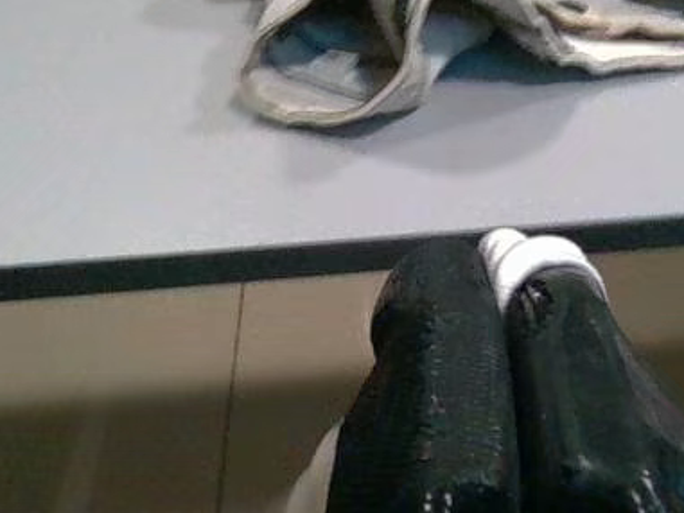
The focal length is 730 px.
What's the camera's distance to the spot at 201,228, in cm? -> ~29.3 cm.
For the log: distance between the spot at 201,228 and the spot at 361,207, in cm? -> ~6.3 cm.
Is it the case that the spot at 273,169 is closer to the camera than the spot at 661,36? Answer yes or no. -> Yes.
what is distance of the spot at 361,207 to the camera
In cm, please. -> ~29.6 cm.
distance from the spot at 666,180 to the spot at 4,239, in cm? -> ~27.0 cm.
Let me check the distance from the spot at 661,36 to the spot at 273,169. In cm, please. -> ~22.6 cm.
From this vantage point, how far off is the spot at 4,239, in cm? -> ~29.3 cm.
How much distance separates the camera from the spot at 666,180, in cm? -> ~30.0 cm.
